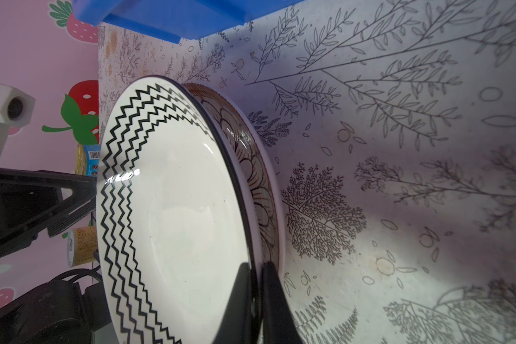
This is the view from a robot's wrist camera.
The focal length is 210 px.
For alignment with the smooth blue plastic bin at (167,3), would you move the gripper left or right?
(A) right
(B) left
B
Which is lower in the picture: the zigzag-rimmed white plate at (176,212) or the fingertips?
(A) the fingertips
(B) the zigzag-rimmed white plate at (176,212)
A
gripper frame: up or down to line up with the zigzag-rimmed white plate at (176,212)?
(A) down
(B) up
A
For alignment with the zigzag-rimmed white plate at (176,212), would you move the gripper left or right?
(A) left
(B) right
A
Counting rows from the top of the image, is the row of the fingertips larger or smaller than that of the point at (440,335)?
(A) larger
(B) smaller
B
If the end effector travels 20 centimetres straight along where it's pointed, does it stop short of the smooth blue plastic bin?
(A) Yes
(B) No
B
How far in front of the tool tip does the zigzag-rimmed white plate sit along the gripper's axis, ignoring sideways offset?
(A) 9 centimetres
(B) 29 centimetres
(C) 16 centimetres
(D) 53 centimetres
A
